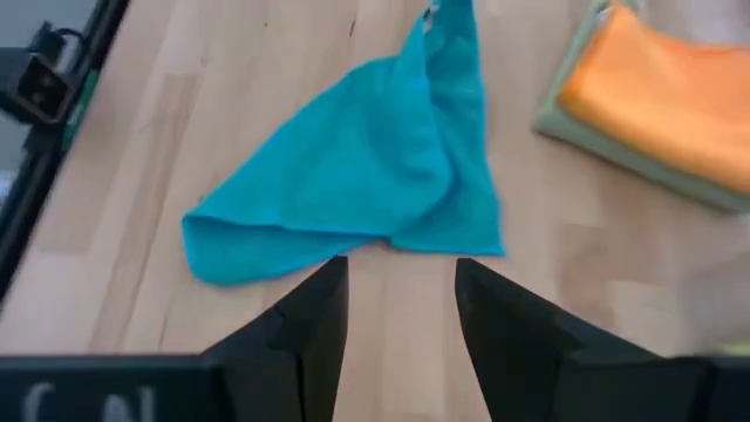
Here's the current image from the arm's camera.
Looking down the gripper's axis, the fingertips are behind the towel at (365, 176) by 21.8cm.
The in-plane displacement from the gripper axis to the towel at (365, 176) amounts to 2.0cm to the left and 3.1cm down.
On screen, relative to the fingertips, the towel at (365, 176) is higher.
